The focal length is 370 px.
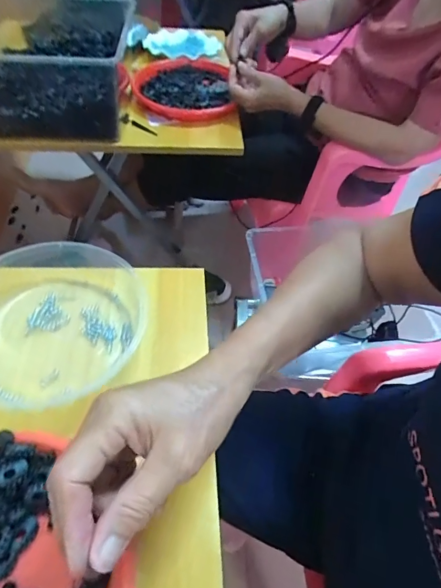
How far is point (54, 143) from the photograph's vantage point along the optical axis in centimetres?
67.3

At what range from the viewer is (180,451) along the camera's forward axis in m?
0.209

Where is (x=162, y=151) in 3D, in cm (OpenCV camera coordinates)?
(-10.7, -26.2, 68.6)

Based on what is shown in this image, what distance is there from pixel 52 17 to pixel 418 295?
3.415ft

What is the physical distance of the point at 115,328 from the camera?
0.399m

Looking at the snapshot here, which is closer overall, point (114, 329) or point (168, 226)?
point (114, 329)

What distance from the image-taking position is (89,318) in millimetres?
401

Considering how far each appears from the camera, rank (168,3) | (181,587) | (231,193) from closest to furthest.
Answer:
(181,587) → (231,193) → (168,3)

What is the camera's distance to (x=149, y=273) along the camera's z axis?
452 mm

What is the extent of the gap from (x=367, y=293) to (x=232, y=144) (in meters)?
0.455

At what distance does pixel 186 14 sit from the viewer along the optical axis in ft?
5.328

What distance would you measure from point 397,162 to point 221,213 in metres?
0.681

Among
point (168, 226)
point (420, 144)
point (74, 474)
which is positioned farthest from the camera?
point (168, 226)

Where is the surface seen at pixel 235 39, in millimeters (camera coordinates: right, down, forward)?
(28, -472, 692)

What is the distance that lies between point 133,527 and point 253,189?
0.771 meters

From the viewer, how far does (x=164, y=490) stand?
202 millimetres

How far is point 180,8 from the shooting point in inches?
63.21

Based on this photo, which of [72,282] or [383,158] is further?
[383,158]

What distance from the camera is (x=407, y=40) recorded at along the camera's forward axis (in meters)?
0.640

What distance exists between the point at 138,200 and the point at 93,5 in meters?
0.454

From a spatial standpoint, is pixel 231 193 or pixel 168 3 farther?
pixel 168 3

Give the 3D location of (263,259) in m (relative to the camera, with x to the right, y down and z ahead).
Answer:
(0.093, -0.075, 0.813)

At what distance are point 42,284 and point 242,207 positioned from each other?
23.37 inches
